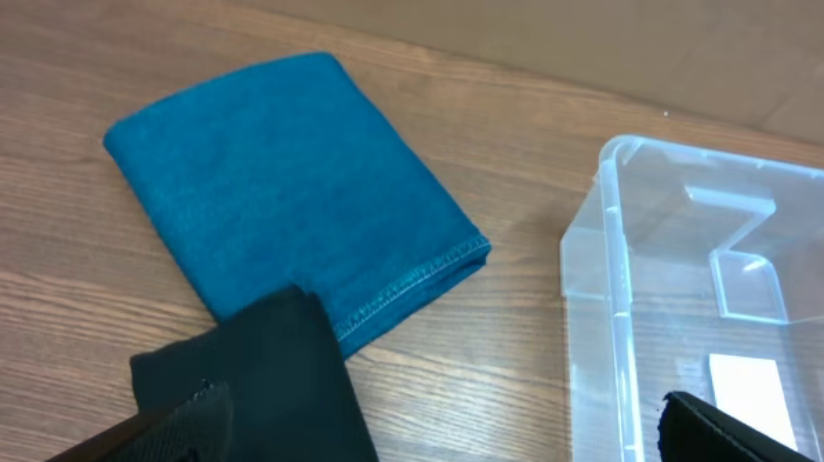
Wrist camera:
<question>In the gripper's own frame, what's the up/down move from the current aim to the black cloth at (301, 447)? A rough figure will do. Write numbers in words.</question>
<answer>Down one hundred seventy-two millimetres.</answer>
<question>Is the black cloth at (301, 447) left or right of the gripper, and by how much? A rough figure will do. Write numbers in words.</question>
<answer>Left ninety-two millimetres.</answer>
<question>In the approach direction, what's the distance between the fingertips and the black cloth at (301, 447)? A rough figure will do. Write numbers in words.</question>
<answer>One hundred thirty-three millimetres.</answer>
